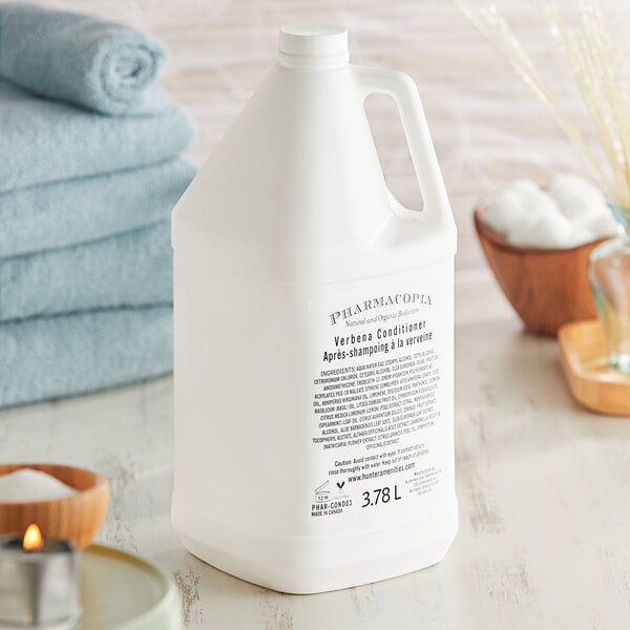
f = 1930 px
camera to the spot at [135, 173] longer than camera to the product label? Yes
closest to cam between the white bottle cap and the wooden bowl at [540, 279]? The white bottle cap.
Work out how far the white plastic jug is from the camera's viewpoint. Estimated at 103.4 centimeters.
Say the depth of the spot at [444, 297]. Looks like 107.6 centimeters.
Which lies at a shorter distance from the camera: the spot at [395, 163] or the jug handle? The jug handle is nearer the lens.
The wooden bowl at [540, 279] to the white plastic jug at [315, 336], how far? Looks like 46.0 centimeters.
